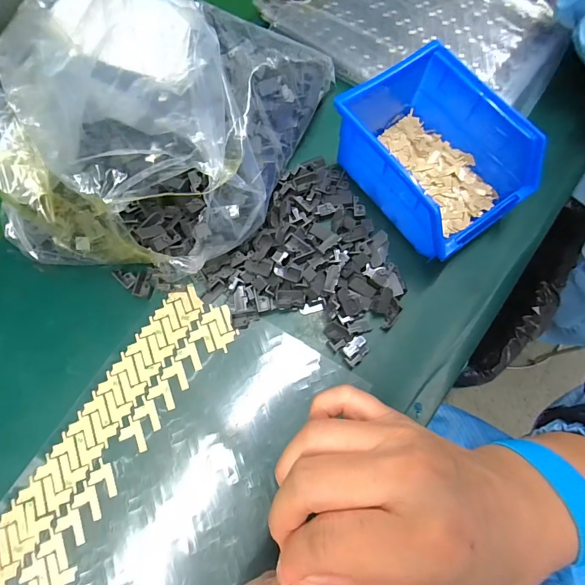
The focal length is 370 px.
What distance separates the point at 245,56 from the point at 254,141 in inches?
2.47

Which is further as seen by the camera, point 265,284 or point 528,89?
point 528,89

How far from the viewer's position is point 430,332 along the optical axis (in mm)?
299

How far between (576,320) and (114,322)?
2.206 ft

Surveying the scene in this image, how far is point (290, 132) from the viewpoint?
31.6 centimetres

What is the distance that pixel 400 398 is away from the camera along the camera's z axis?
11.05 inches

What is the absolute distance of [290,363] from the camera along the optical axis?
288mm

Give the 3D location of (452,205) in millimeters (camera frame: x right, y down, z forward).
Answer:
(139, -75, 323)

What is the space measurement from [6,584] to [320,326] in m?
0.27

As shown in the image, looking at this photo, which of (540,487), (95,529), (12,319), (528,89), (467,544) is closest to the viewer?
(467,544)

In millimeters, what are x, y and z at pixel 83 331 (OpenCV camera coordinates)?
(-165, 30, 295)

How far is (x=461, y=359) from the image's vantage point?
0.923 ft

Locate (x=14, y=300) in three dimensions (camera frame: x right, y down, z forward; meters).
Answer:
(-0.224, 0.006, 0.301)

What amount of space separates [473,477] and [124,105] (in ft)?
0.84

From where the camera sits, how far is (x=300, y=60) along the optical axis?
1.025 feet

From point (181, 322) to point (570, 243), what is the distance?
489 mm

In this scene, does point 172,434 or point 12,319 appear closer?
point 172,434

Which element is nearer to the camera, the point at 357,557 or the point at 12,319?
the point at 357,557

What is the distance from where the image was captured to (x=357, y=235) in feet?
1.02

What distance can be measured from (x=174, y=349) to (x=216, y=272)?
2.66 inches

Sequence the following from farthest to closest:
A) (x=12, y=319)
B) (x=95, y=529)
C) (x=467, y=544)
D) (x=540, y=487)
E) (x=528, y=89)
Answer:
(x=528, y=89), (x=12, y=319), (x=95, y=529), (x=540, y=487), (x=467, y=544)

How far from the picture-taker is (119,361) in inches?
11.12

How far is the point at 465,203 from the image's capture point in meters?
0.32
